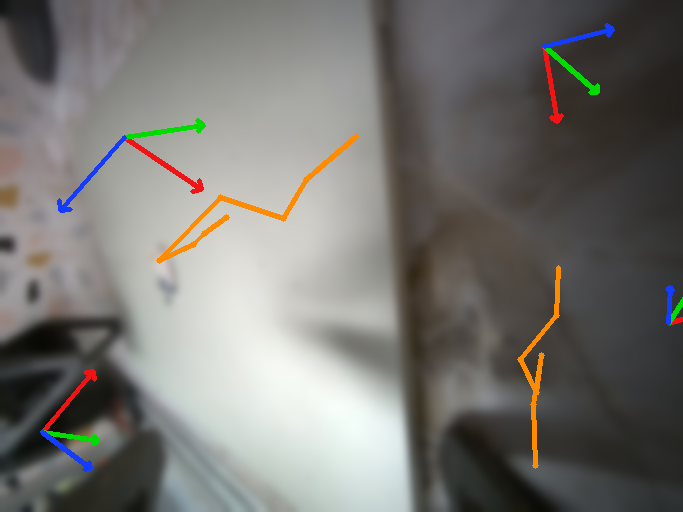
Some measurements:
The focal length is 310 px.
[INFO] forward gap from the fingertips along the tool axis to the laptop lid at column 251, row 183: 0.06 m
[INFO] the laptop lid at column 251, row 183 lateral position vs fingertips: 0.02 m left
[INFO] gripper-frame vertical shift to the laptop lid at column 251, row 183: 0.06 m up
